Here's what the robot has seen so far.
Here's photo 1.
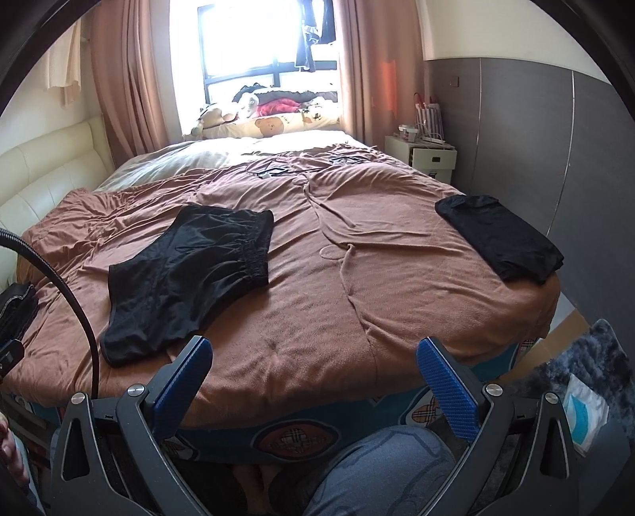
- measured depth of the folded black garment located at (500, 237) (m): 0.411
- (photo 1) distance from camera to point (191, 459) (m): 0.356
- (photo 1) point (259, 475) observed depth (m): 0.377
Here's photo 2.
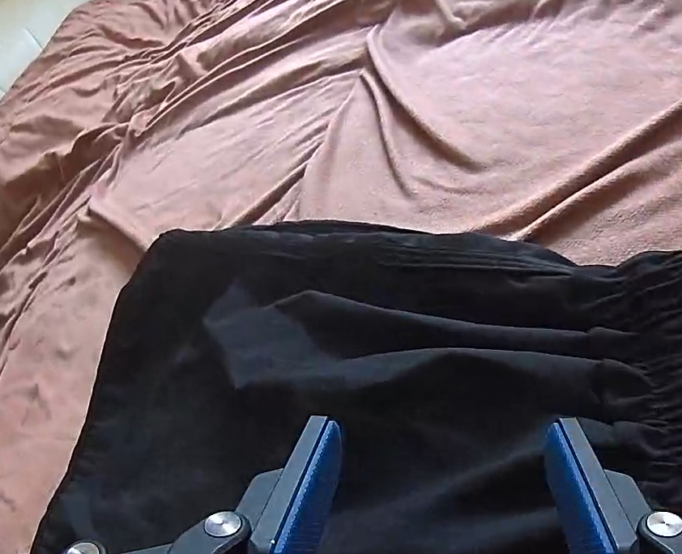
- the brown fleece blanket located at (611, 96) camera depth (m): 0.261
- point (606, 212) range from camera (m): 0.221
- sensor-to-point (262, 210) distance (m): 0.364
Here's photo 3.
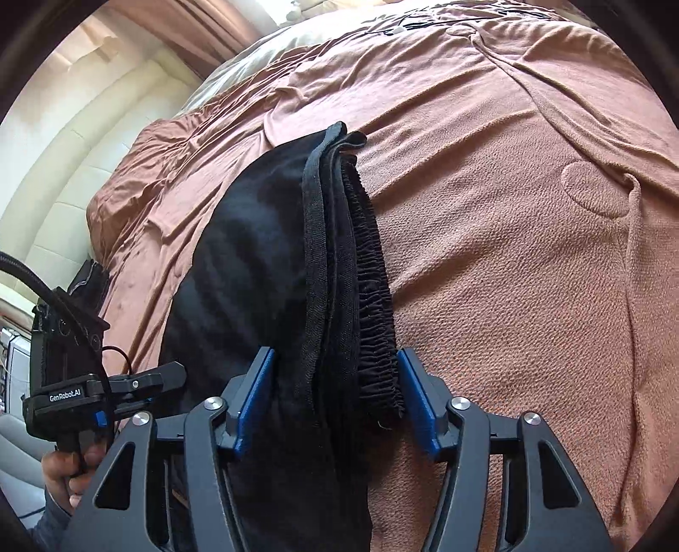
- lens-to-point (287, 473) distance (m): 0.104
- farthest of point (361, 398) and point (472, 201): point (472, 201)
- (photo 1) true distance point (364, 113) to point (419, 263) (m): 1.569
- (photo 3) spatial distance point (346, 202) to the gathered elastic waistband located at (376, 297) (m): 0.050
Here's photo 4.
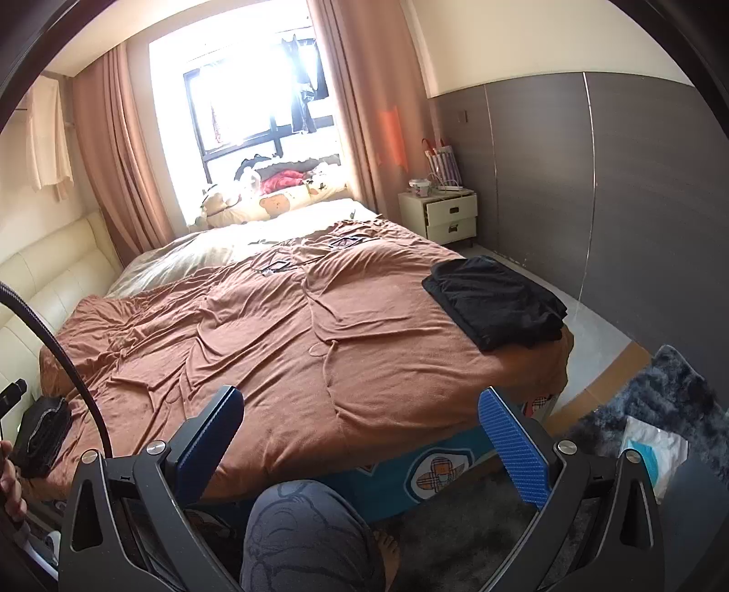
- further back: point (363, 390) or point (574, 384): point (574, 384)
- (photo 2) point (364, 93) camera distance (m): 0.386
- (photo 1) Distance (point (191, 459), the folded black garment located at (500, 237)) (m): 0.778
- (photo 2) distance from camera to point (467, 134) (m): 0.296
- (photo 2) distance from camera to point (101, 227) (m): 0.515
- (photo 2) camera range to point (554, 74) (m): 0.296
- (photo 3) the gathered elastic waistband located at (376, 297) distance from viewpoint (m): 0.121
